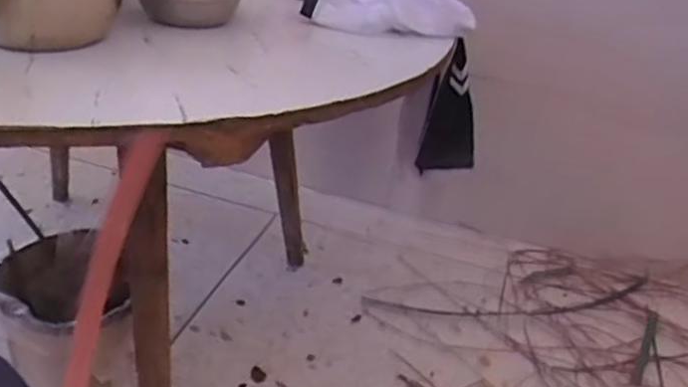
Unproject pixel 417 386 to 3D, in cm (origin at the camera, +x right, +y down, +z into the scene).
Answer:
(12.8, 33.9, 115.6)

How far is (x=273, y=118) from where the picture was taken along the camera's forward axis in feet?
1.961

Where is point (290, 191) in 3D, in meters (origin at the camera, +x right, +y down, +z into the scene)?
(-0.115, -0.004, 1.375)

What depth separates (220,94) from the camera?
86.1 centimetres

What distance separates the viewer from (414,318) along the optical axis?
1.348m

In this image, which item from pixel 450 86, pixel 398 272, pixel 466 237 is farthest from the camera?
pixel 466 237

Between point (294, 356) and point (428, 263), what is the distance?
445 millimetres

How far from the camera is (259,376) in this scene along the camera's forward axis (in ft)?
3.794

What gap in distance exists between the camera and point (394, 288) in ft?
4.708

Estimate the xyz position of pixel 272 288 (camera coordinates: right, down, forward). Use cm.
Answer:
(-15.5, 20.4, 139.0)

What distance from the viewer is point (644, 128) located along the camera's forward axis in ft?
6.008

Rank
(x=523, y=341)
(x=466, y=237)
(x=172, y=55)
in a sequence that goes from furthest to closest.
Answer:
1. (x=466, y=237)
2. (x=523, y=341)
3. (x=172, y=55)

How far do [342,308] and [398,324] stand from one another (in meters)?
0.125

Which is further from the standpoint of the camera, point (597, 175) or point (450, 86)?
point (597, 175)

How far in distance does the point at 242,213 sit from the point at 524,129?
2.507 ft

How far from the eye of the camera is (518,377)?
123.0 centimetres

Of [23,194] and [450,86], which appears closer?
[450,86]

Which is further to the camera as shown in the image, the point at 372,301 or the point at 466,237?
the point at 466,237

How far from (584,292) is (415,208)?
0.465 meters

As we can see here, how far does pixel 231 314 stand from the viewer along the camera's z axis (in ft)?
4.216

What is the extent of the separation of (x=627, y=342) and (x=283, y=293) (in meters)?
0.711

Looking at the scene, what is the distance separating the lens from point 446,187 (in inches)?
68.16

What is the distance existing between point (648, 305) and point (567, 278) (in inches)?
6.87
